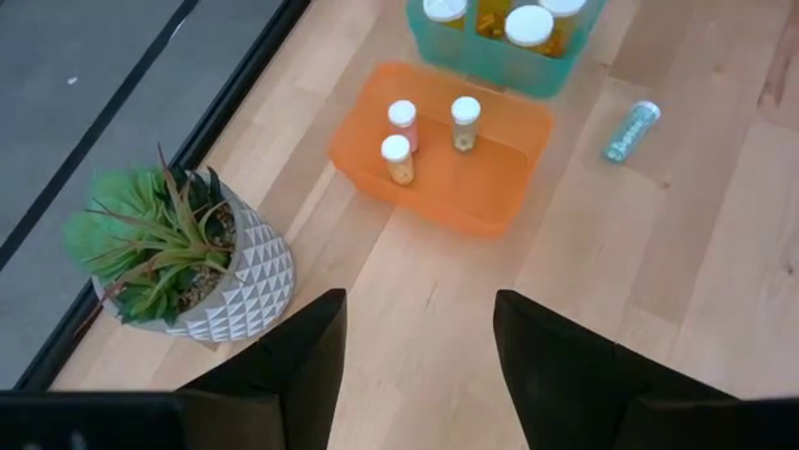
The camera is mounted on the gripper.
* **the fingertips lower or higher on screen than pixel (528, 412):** higher
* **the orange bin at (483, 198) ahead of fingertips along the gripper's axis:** 33.2 centimetres
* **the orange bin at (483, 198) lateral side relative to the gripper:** right
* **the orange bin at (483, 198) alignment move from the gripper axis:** right 9.4 centimetres and down 5.3 centimetres
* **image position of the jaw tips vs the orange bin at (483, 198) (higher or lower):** lower
